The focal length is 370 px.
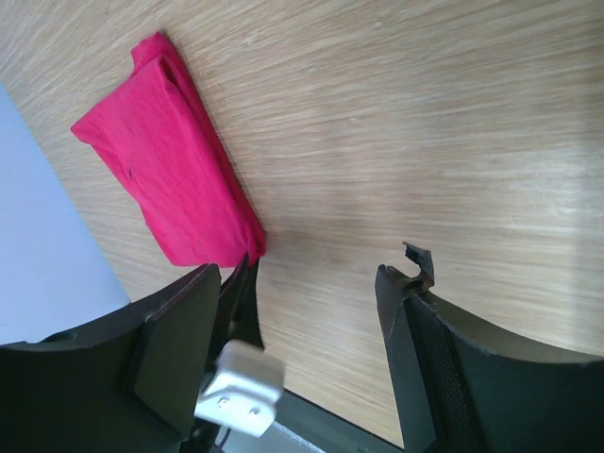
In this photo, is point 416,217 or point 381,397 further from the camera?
point 381,397

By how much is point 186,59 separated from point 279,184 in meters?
0.133

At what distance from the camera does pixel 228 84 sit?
0.974 ft

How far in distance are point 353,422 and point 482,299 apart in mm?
290

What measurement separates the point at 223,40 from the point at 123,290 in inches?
31.90

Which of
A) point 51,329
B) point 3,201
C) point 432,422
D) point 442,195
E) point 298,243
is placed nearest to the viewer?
point 432,422

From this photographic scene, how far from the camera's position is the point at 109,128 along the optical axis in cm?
40.9

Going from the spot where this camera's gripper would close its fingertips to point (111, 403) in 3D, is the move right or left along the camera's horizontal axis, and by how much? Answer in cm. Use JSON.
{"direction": "left", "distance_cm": 3.1}

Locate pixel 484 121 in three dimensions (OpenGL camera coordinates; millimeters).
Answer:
(94, 54, -190)

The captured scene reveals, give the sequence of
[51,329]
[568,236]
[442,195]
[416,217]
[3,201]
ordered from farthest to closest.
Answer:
[51,329], [3,201], [416,217], [442,195], [568,236]

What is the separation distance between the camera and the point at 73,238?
82.8 cm

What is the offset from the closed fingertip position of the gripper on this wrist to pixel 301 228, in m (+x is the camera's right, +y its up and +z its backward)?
(0.001, 0.016, -0.180)

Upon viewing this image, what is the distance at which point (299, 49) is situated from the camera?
23.9 centimetres

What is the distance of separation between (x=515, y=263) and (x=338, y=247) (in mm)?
135

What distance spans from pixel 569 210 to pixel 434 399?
0.493 feet

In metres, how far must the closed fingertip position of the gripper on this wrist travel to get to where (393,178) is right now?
0.122

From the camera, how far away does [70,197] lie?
761mm

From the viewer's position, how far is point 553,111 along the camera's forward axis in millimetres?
169

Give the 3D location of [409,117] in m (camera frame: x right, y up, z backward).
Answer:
(0.062, 0.063, -0.215)

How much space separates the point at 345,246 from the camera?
0.304 metres

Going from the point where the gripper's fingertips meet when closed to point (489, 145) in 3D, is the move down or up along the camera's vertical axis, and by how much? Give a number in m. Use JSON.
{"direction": "up", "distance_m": 0.060}

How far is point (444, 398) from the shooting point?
0.082 metres

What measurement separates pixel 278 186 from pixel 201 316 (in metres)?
0.210

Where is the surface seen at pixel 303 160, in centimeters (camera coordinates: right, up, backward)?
(0.0, 5.0, -28.7)

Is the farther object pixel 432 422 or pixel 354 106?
pixel 354 106

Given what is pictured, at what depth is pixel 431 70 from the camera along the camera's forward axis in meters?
0.193

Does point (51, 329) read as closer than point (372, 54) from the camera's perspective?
No
